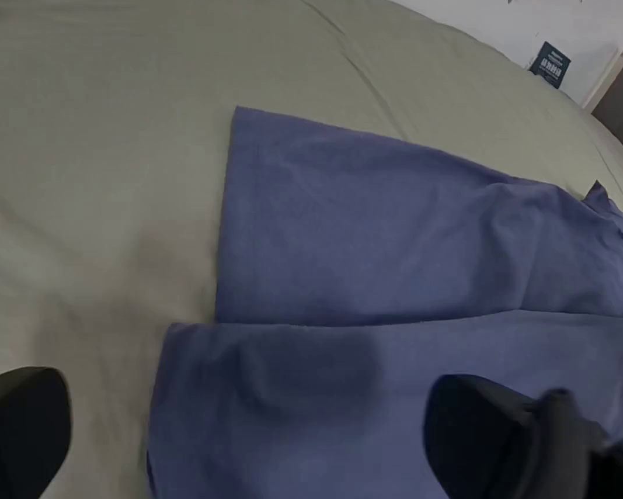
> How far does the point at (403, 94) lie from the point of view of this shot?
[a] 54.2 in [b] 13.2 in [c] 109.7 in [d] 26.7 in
[b] 13.2 in
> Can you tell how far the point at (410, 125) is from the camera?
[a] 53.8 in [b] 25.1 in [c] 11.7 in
[c] 11.7 in
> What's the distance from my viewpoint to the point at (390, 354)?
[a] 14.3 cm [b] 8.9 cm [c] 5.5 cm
[a] 14.3 cm
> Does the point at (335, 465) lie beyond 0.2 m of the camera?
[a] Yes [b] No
[b] No
